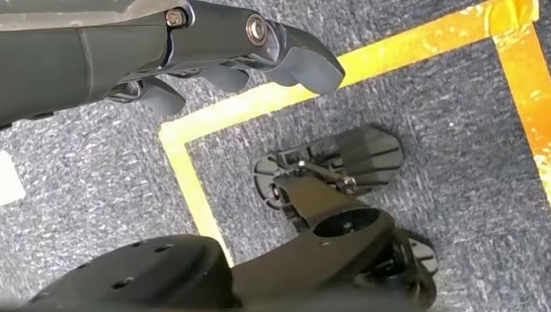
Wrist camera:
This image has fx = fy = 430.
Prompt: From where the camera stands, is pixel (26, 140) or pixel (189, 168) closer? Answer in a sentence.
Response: The nearer to the camera, of pixel (26, 140) and pixel (189, 168), is pixel (189, 168).

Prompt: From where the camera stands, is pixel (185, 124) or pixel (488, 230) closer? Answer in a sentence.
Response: The nearer to the camera, of pixel (185, 124) and pixel (488, 230), is pixel (488, 230).

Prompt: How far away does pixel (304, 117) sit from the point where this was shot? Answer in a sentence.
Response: Pixel (304, 117) has a depth from the camera of 71.5 cm.

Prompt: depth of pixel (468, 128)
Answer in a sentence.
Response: The scene depth at pixel (468, 128) is 63.1 cm.

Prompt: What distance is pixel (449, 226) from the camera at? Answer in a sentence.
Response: The distance between the lens and pixel (449, 226) is 66.0 cm.

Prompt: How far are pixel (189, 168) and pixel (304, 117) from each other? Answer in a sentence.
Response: The straight-line distance between pixel (189, 168) and pixel (304, 117) is 25.1 cm.

